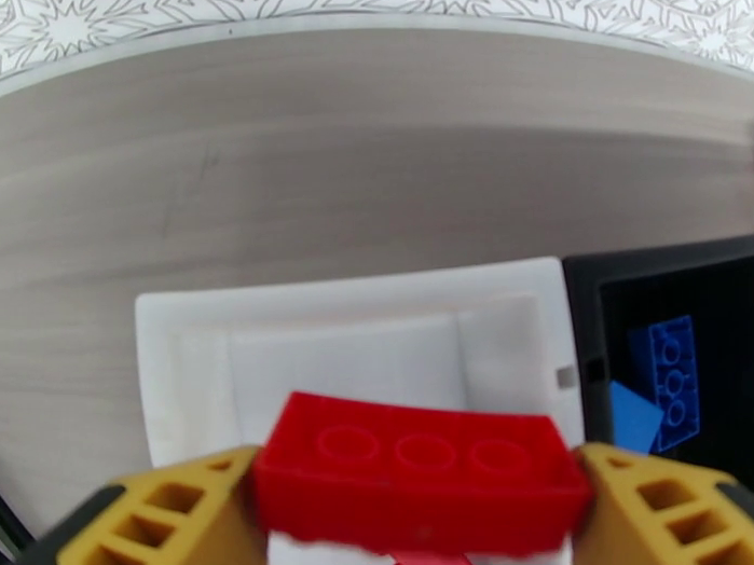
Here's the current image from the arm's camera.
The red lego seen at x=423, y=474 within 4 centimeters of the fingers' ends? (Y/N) Y
